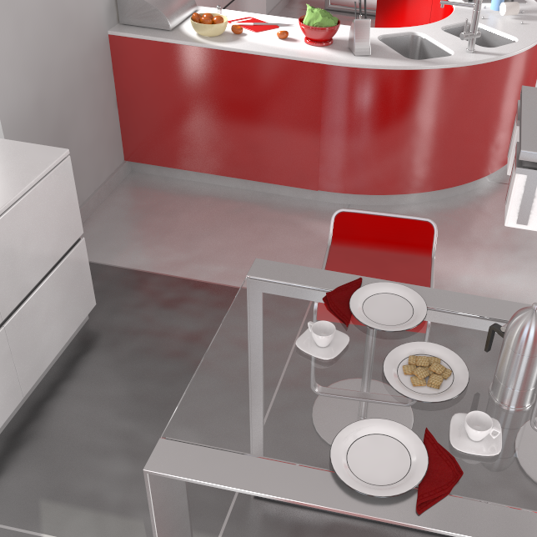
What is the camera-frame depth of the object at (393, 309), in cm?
203.9
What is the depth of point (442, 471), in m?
1.592
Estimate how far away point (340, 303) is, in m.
2.054
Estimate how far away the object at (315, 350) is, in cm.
190.5
